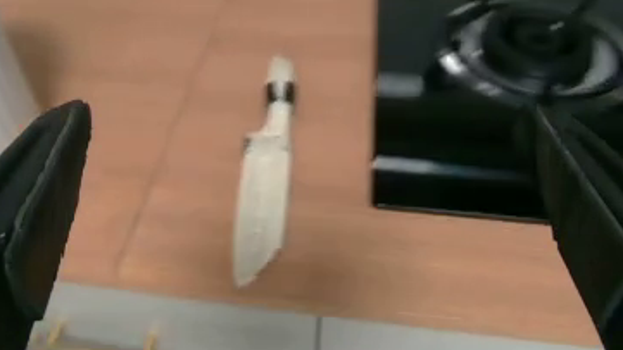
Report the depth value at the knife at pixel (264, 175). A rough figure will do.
47 cm
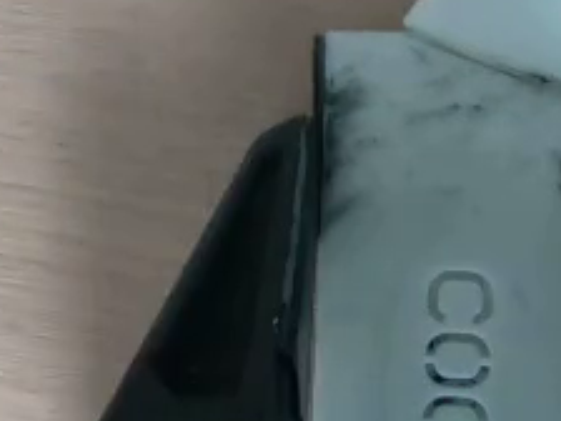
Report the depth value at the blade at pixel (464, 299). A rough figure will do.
11 cm
